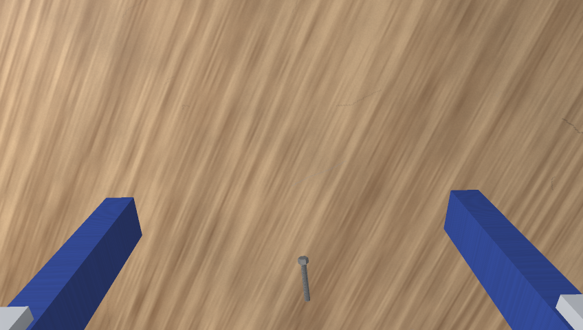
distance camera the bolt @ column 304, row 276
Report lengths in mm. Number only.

241

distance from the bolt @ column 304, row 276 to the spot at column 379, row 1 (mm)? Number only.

178

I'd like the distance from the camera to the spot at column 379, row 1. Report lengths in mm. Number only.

215

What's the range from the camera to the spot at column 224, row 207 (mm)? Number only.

239

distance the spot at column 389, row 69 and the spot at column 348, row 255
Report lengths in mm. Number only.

122

